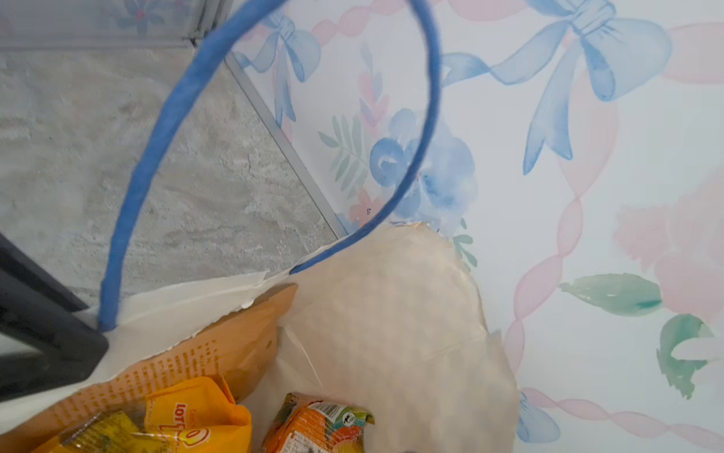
Q: Is the distance from the camera to the surface at [426, 166] greater than the distance to the surface at [28, 320]?
A: yes
Q: How far is the orange packet at [321, 442] from where the picture was taken?
A: The depth of the orange packet at [321, 442] is 11.1 inches.
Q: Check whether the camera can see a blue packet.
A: no
